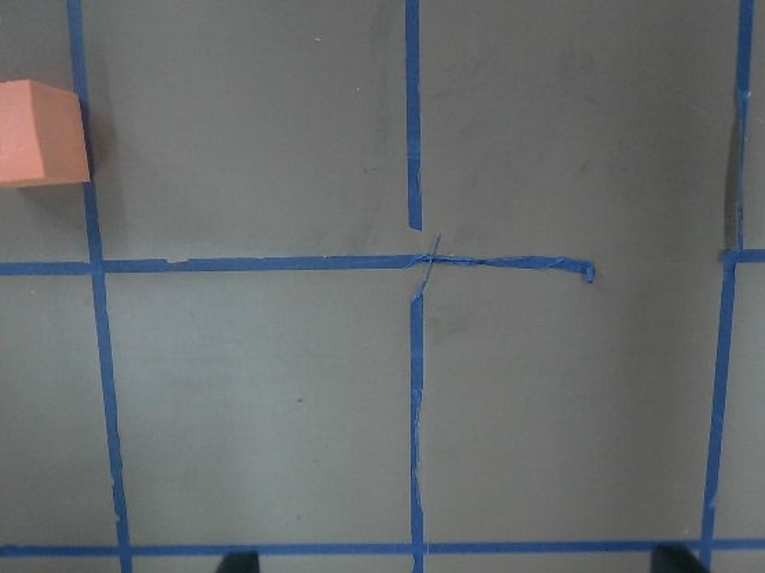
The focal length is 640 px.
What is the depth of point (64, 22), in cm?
46.3
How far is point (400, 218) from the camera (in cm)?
48.6
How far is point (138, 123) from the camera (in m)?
0.475
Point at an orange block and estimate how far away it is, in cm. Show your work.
Pixel: (19, 124)
Edge pixels: (24, 80), (24, 186)
Span in the image = 186 - 80 = 106 px
Real span ≈ 6.9 cm
Distance from the camera = focal length × real span / span in the image = 640 × 6.9 / 106 = 41.7 cm
